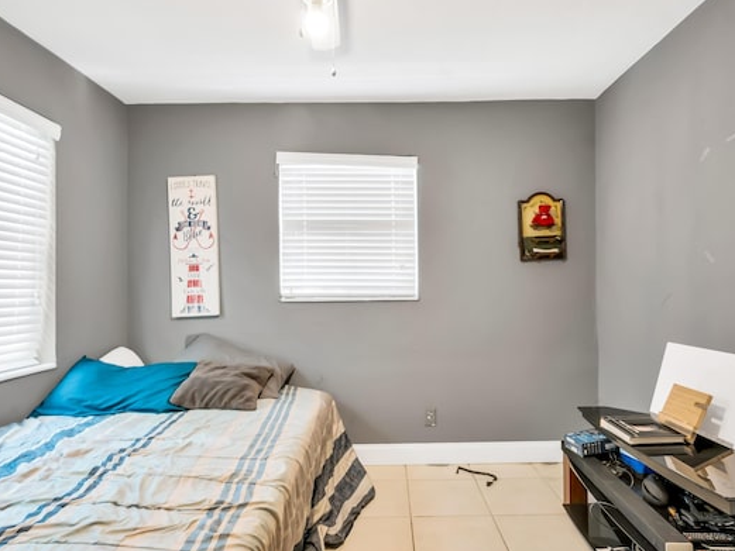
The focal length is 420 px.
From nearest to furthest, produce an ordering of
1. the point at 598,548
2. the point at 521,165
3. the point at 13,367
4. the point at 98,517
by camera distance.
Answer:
the point at 98,517 < the point at 598,548 < the point at 13,367 < the point at 521,165

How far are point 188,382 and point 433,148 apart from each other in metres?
2.21

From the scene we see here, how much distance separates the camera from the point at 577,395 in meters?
2.87

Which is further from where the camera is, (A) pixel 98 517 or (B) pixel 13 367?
(B) pixel 13 367

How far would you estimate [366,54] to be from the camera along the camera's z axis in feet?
7.79

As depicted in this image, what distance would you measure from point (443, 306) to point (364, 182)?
1046mm

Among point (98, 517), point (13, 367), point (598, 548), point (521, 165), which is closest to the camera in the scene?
point (98, 517)

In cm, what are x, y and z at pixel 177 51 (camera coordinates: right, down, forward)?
(-104, -124, 239)

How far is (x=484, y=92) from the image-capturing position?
2807 mm

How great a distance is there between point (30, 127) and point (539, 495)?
349cm

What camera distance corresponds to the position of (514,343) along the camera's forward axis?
2.90m

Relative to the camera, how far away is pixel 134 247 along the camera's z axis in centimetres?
309

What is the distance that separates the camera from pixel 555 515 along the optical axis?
2218 mm

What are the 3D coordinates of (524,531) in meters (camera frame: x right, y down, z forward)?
(0.81, 1.33, 2.08)

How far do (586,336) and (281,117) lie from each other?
2.67 m

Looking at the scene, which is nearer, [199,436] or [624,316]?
[199,436]

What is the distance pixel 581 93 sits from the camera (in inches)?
111

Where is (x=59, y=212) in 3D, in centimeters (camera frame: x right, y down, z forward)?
(-175, -36, 250)

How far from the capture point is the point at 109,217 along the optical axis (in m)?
2.91

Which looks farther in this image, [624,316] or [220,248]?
[220,248]

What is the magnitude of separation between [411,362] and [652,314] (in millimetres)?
1514

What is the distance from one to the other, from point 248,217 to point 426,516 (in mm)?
2224

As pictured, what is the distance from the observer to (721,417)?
1.59 metres
